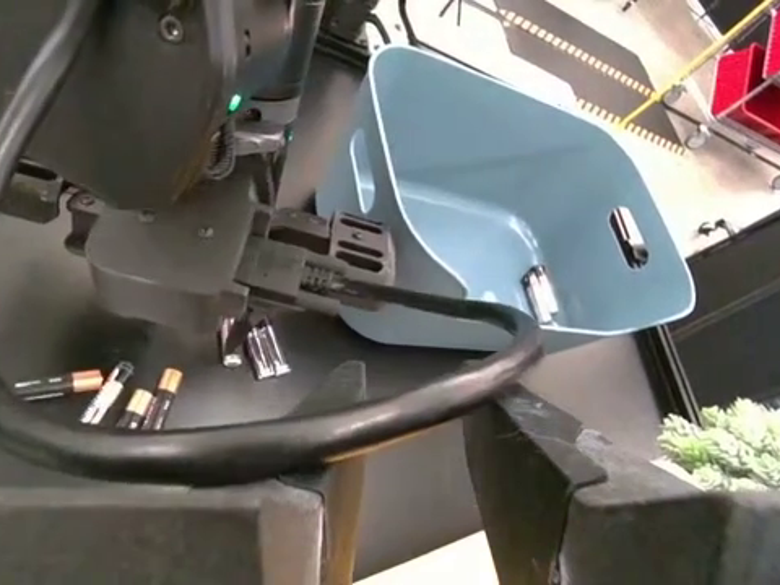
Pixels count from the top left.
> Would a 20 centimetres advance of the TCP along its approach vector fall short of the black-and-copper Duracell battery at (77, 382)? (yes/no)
no
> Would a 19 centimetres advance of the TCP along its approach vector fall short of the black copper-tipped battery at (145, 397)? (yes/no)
no
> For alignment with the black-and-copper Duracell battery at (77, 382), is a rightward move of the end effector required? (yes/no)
no
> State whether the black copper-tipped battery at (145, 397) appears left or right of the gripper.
The lateral correction needed for the black copper-tipped battery at (145, 397) is to the left.
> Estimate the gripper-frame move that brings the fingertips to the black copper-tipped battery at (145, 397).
In the end effector's own frame, reaching the black copper-tipped battery at (145, 397) takes a move of 12.3 centimetres to the left, 9.1 centimetres down and 14.3 centimetres forward.
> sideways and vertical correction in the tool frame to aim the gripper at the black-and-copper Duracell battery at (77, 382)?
The in-plane displacement from the gripper axis to the black-and-copper Duracell battery at (77, 382) amounts to 15.2 centimetres to the left and 7.7 centimetres down.
